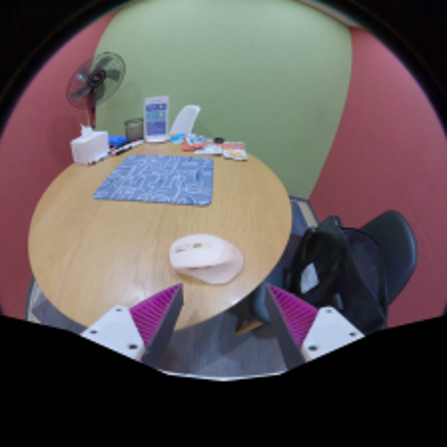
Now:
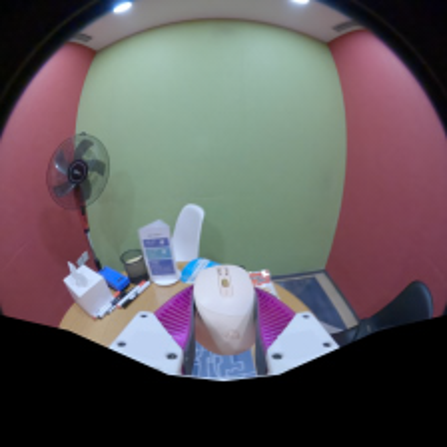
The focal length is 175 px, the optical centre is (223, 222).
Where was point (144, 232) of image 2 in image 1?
[149, 100]
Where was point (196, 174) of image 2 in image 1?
[199, 84]
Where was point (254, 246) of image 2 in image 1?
hidden
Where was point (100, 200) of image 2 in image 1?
[108, 106]
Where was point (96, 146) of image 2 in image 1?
[115, 60]
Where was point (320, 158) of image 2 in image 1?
[318, 95]
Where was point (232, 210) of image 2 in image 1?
[227, 118]
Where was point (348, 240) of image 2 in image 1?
[334, 174]
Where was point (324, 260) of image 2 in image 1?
[309, 190]
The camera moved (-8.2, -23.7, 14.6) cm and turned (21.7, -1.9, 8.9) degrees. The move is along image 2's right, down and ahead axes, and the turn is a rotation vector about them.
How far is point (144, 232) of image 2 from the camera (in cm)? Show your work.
Same point in image 1: (149, 100)
Lens distortion: too large to triangulate
Depth by eye: about 49.8 cm
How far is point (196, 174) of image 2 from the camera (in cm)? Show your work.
Same point in image 1: (199, 84)
Lens distortion: too large to triangulate
Depth by eye: about 119.9 cm
